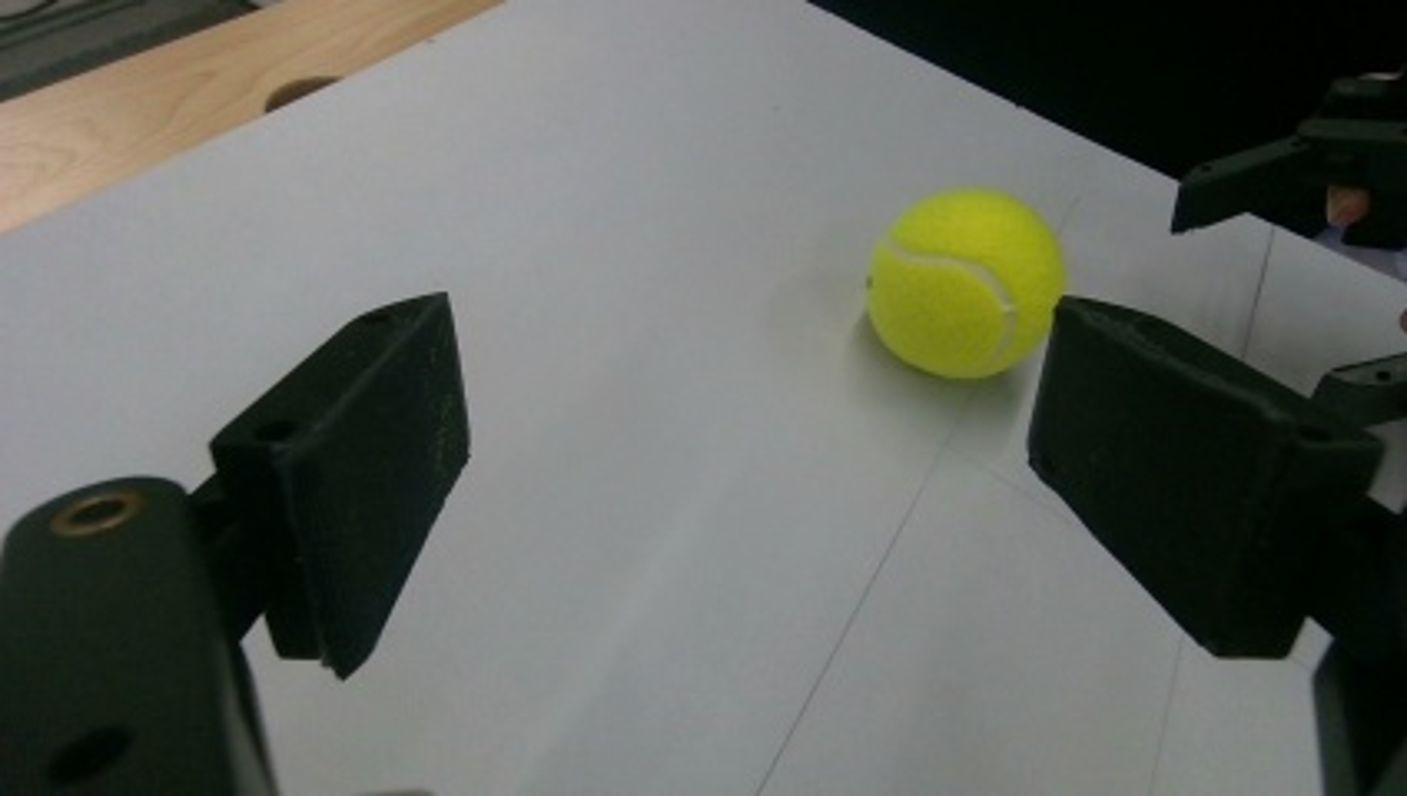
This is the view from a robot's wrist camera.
Measured across, the tennis ball comes to 6 cm.
